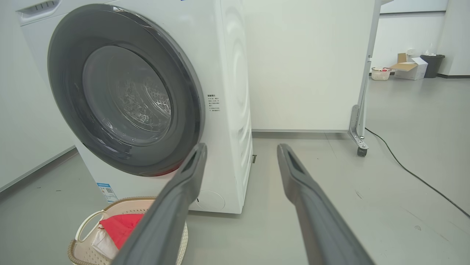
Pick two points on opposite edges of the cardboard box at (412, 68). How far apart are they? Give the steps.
Physical size ≈ 39.1 cm
Edge pixels: (395, 64), (424, 72)
Size in pixels = √((424 - 395)² + (72 - 64)²) = 30 px
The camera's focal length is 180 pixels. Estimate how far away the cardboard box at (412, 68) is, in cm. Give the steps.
Depth = focal length · physical size / size in pixels = 180 · 39.1 / 30 = 234.6 cm
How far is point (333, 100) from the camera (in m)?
1.015
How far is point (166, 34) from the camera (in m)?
0.409
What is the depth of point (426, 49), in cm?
250.9
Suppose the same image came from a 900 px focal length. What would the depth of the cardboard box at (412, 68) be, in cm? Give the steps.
Depth = focal length · physical size / size in pixels = 900 · 39.1 / 30 = 1173.0 cm
